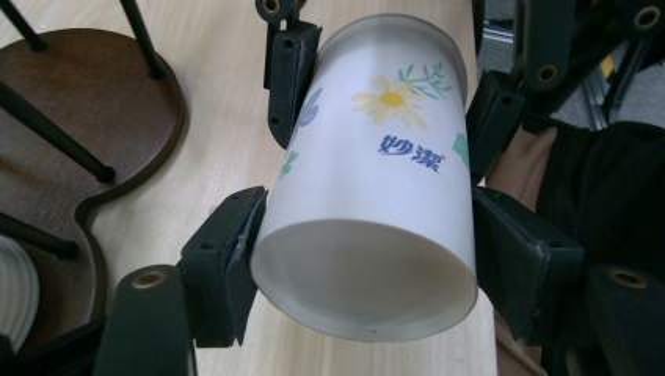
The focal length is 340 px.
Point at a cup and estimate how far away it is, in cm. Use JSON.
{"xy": [363, 262], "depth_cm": 6.9}
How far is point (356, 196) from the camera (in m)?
0.064
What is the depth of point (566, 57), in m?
0.088
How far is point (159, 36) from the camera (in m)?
0.213
